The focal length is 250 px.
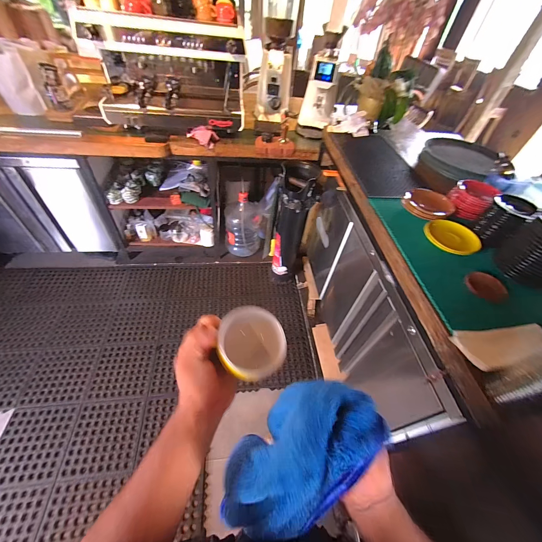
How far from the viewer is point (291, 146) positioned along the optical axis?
4.756 ft

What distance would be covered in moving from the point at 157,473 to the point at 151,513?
37 millimetres

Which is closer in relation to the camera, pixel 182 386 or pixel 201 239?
pixel 182 386

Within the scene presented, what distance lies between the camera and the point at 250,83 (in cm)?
155.0

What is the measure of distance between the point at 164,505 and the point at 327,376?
1.251 m

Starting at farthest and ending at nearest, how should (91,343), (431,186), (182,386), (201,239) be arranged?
(201,239)
(91,343)
(431,186)
(182,386)

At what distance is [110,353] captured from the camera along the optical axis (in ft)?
4.974

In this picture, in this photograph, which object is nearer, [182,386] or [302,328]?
[182,386]

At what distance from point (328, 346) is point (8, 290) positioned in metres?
2.158

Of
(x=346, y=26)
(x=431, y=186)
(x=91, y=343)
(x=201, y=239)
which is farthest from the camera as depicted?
(x=201, y=239)

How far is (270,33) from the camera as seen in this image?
4.754 ft

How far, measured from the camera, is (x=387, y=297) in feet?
2.887

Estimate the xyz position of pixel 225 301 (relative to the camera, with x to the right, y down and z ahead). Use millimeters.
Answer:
(-331, 217, 1820)

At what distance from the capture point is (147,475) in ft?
0.940

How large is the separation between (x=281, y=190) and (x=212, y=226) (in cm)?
64.4

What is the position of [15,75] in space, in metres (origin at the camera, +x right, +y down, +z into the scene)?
(-1.304, -0.998, 1.284)

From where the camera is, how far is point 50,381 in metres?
1.382

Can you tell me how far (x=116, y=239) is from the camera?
1.813m

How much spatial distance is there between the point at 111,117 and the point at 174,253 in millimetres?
964

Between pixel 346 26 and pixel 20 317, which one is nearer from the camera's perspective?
pixel 346 26

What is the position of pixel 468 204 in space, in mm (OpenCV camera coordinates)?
(644, -216, 819)

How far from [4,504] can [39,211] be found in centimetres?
148.9

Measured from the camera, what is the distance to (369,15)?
4.712 feet
